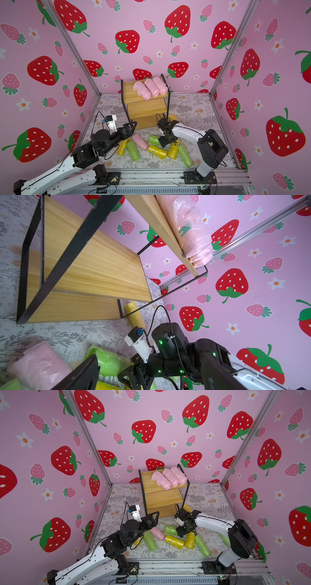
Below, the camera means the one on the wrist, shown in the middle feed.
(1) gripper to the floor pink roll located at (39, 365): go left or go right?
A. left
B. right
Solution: A. left
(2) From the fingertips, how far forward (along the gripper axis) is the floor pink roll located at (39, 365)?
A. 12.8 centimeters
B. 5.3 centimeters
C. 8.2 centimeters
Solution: C. 8.2 centimeters
